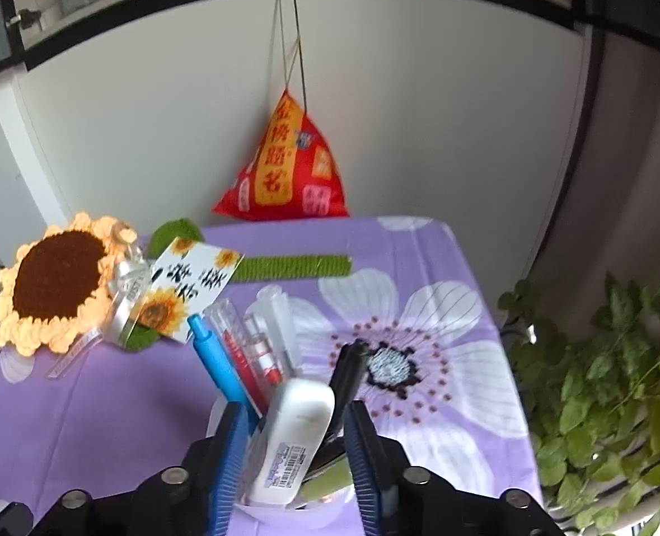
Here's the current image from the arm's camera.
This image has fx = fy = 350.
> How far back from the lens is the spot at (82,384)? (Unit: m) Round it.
It's about 0.25 meters away.
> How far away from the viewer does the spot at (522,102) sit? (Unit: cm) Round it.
Its depth is about 51 centimeters.
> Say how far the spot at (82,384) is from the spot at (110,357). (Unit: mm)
Best guess: 40 millimeters.
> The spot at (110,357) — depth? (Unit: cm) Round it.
Depth: 27 centimeters.
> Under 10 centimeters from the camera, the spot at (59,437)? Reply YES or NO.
NO
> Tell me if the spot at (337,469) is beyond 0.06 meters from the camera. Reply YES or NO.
YES
